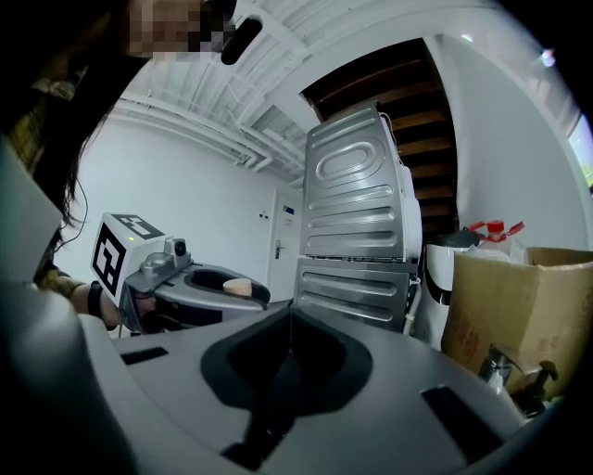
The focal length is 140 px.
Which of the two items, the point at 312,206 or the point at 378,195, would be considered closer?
the point at 378,195

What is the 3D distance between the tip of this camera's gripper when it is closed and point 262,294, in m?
0.056

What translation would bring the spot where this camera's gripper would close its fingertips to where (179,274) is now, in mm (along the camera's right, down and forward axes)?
(-118, -16, 19)

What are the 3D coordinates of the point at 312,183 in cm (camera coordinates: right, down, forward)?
(9.5, -29.5, 69.9)

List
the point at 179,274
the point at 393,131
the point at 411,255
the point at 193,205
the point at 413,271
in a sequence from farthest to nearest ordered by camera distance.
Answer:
the point at 193,205
the point at 393,131
the point at 411,255
the point at 413,271
the point at 179,274

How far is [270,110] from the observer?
1.300 metres

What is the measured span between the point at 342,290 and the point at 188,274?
0.520 m

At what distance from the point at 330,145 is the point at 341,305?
0.775 meters

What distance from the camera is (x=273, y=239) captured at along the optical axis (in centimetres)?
230.3

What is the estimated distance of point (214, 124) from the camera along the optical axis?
3.900 feet

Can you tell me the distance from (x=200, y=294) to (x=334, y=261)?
1.721 feet

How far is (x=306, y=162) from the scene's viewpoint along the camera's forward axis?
750mm

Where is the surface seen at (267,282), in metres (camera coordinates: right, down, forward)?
(-0.436, 0.683, 2.176)

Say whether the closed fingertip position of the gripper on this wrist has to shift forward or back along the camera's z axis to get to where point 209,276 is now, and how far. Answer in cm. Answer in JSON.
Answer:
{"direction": "forward", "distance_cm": 5.0}

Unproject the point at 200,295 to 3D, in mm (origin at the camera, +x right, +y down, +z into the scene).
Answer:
(-81, 48, 103)

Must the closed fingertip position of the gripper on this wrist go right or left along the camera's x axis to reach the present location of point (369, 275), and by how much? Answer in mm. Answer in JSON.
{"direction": "right", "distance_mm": 275}

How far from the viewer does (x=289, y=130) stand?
5.288 ft

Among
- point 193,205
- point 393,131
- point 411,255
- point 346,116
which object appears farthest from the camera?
point 193,205

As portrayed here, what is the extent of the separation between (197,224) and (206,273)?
1711mm

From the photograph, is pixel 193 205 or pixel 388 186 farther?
pixel 193 205

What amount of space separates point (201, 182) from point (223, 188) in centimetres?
30.6

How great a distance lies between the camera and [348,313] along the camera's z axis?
48.6cm

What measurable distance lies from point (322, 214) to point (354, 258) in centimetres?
24.2

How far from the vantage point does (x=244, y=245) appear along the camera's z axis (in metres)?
1.932

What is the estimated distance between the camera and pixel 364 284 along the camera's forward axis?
0.469 meters

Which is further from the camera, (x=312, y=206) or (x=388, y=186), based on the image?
(x=312, y=206)

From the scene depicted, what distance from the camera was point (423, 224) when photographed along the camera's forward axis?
158.7 cm
